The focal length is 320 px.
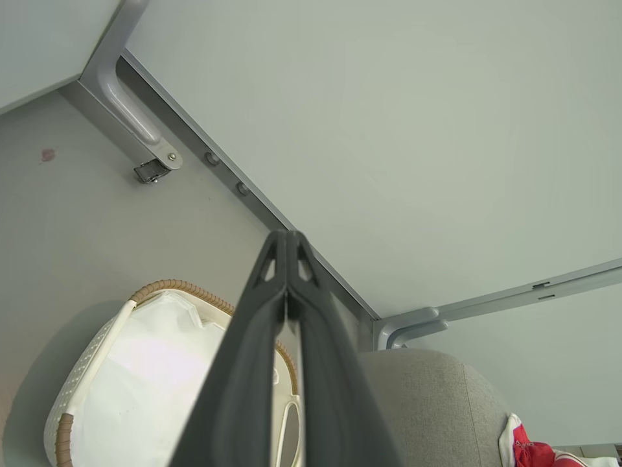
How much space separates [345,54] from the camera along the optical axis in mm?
499

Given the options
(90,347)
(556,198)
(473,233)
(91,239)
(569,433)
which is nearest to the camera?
(90,347)

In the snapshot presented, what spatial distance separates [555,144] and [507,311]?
18.19 inches

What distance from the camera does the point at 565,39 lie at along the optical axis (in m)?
0.446

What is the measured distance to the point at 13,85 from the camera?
0.320m

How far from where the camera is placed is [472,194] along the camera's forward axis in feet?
2.096

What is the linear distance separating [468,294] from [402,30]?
2.078 ft

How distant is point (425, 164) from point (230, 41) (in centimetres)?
40.9

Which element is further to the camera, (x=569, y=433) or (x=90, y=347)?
(x=569, y=433)

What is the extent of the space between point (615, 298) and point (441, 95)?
2.145ft

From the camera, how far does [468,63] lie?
48.6 centimetres

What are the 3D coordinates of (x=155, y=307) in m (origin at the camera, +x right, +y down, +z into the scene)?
(-0.194, 0.092, 0.379)

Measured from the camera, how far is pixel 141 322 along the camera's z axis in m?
0.383

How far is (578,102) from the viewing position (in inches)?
19.70

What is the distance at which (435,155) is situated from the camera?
593 millimetres

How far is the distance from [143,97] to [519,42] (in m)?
0.671

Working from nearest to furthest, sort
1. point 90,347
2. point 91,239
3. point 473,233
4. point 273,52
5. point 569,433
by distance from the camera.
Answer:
point 90,347, point 91,239, point 273,52, point 473,233, point 569,433

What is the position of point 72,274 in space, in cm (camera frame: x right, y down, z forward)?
(-33.7, 5.9, 41.3)

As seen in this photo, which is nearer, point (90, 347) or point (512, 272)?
point (90, 347)

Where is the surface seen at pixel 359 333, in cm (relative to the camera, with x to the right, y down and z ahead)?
(14.4, 29.9, 98.1)

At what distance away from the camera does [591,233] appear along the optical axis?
2.159ft

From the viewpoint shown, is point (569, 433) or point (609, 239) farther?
point (569, 433)

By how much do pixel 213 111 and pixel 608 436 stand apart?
1.742 metres
